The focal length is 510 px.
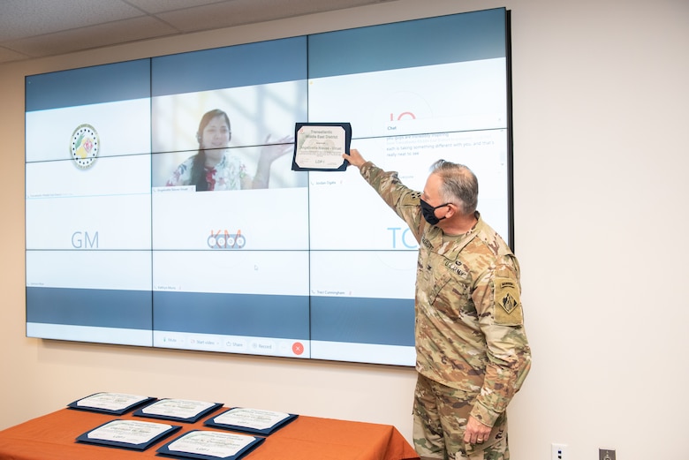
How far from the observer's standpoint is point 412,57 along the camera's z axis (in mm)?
2707

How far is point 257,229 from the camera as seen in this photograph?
9.88 feet

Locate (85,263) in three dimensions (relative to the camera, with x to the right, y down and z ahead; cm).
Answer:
(-175, 23, 342)

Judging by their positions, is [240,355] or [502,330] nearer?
[502,330]

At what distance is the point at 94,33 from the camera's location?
3.27m

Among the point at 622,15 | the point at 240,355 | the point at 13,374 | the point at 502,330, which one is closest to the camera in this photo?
the point at 502,330

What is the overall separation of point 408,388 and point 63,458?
169cm

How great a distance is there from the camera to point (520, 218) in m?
2.58

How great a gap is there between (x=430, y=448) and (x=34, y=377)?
9.93ft

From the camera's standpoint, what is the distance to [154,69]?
3.23 metres

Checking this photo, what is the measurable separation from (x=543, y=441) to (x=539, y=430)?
55mm

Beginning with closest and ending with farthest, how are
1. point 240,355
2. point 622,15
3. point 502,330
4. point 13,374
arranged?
1. point 502,330
2. point 622,15
3. point 240,355
4. point 13,374

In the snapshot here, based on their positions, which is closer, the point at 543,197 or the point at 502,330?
the point at 502,330

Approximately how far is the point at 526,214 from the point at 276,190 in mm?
1391

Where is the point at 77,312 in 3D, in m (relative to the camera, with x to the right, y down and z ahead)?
(-1.81, 0.56, 3.43)

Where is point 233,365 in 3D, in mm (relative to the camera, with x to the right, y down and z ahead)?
(-685, 835, 3127)

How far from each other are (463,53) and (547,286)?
4.15 feet

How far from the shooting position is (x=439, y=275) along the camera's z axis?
1969 millimetres

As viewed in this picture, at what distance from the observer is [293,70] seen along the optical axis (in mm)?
2926

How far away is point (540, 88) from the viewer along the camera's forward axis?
8.39ft

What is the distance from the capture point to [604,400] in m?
2.47

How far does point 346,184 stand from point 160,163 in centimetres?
126
